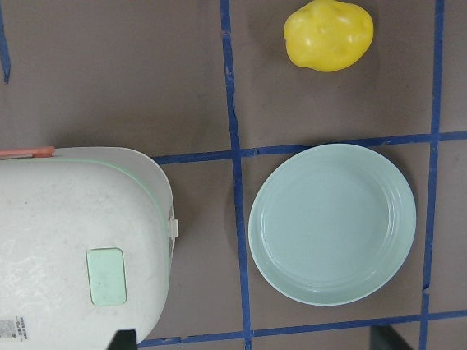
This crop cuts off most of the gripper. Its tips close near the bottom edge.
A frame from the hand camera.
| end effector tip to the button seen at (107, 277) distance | 0.155 m |
